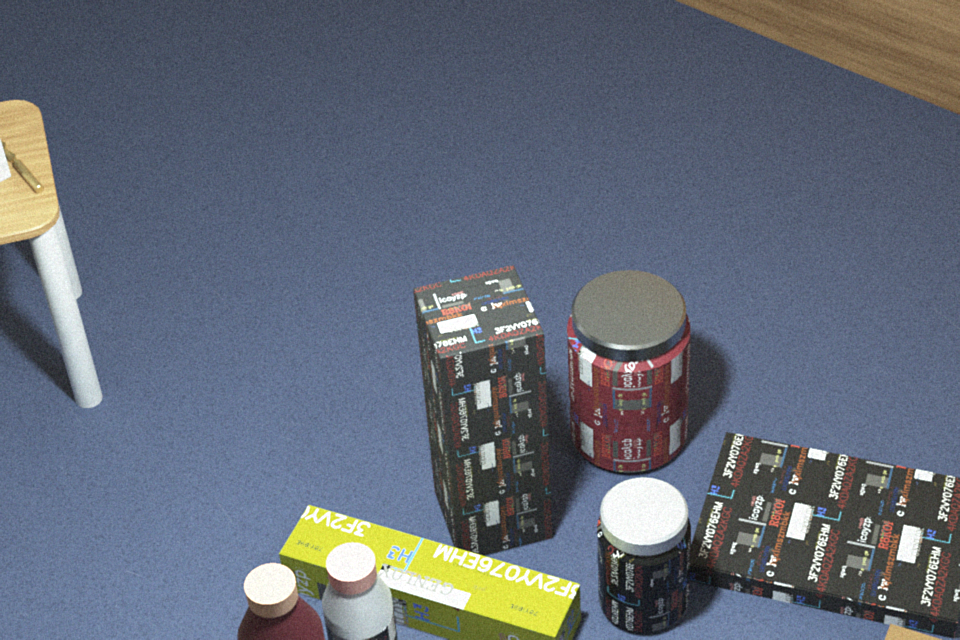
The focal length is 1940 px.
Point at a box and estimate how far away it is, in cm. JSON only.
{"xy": [438, 582], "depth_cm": 127.9}
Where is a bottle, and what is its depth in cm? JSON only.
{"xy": [357, 597], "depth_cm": 119.0}
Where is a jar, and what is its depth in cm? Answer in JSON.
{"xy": [643, 554], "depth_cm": 123.1}
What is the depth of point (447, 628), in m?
1.286
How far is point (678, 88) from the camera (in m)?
1.708
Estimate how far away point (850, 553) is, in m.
1.306
